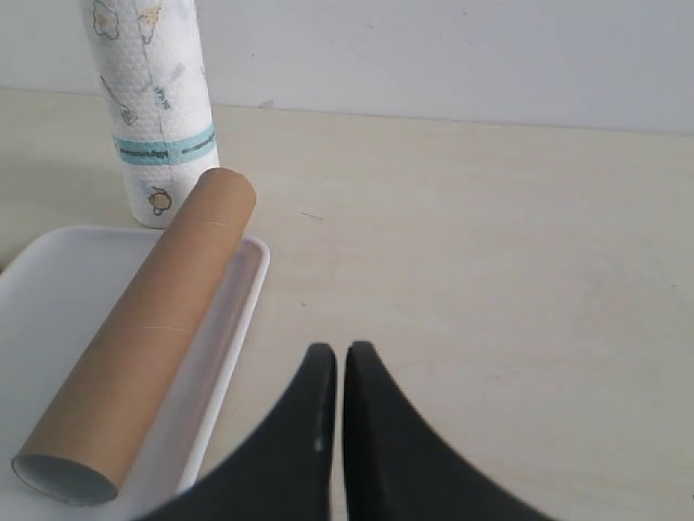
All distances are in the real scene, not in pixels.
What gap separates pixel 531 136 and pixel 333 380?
58.7 cm

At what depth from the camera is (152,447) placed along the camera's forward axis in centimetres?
29.6

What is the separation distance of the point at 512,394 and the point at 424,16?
43.5 centimetres

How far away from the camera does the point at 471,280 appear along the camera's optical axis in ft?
1.344

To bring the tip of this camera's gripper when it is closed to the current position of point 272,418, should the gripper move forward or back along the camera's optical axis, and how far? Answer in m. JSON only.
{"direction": "back", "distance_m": 0.036}

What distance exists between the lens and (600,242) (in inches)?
17.69

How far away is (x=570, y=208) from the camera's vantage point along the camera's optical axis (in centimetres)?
49.2

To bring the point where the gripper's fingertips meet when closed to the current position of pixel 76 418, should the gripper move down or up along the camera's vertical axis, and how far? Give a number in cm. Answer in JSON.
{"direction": "down", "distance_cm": 5.4}

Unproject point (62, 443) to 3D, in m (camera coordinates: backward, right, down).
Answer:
(-0.247, -0.130, 0.094)

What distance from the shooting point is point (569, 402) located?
319 mm

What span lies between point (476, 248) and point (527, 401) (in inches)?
6.00

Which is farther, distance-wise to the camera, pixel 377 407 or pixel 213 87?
pixel 213 87

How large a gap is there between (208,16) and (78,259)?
13.97 inches

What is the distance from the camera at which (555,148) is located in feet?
1.953

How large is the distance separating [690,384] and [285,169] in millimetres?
392

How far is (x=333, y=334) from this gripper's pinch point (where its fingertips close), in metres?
0.247

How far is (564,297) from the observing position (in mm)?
393

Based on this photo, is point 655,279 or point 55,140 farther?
point 55,140

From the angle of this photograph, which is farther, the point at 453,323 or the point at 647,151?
the point at 647,151

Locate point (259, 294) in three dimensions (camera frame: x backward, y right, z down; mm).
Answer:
(-397, -64, 42)

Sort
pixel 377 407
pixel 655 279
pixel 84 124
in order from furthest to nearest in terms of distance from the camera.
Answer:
1. pixel 84 124
2. pixel 655 279
3. pixel 377 407

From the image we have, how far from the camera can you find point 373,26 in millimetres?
613

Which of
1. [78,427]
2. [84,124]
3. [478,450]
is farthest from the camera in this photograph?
[84,124]

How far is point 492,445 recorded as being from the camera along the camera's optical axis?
296mm

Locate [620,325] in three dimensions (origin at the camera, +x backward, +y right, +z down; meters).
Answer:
(-0.370, 0.189, 0.060)

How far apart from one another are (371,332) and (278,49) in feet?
1.380

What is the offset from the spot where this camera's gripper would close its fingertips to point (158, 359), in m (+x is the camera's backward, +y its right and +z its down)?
(-0.172, -0.101, 0.034)
